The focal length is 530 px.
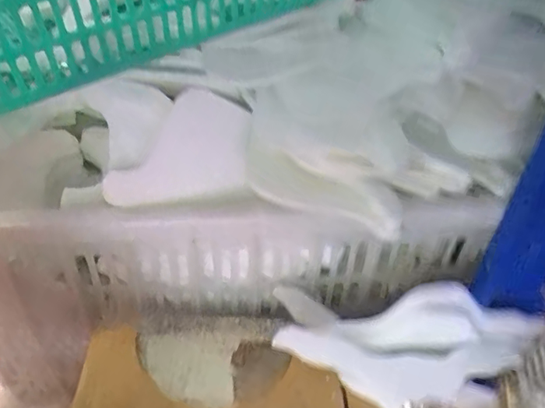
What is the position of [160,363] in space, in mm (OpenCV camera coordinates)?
(-106, 151, 502)

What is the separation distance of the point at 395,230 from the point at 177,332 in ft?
0.820

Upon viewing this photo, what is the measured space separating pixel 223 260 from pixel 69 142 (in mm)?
211

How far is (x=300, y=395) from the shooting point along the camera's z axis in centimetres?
49.5

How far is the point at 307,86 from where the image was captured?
609mm

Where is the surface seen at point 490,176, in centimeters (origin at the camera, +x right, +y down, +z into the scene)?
(21.1, -2.7, 51.6)

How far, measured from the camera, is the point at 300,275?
0.581 metres

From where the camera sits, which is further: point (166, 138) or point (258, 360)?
point (166, 138)

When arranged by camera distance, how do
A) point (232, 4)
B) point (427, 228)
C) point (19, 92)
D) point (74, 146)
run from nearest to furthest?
1. point (19, 92)
2. point (232, 4)
3. point (427, 228)
4. point (74, 146)

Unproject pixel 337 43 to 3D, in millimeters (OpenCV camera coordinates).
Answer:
(63, -155, 514)

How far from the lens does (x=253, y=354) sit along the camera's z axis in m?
0.527

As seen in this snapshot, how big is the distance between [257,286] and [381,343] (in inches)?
6.22

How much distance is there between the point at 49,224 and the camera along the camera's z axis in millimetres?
499

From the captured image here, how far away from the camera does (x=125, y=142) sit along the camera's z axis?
20.52 inches

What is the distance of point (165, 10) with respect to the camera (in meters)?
0.431

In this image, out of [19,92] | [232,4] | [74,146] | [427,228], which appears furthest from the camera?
[74,146]

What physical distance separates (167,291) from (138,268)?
0.046 meters

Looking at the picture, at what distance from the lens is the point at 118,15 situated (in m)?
0.409

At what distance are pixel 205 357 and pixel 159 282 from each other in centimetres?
9.9

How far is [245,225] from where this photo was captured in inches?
19.86

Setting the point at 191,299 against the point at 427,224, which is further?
the point at 191,299

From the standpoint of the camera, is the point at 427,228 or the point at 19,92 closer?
the point at 19,92

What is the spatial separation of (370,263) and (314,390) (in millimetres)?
179
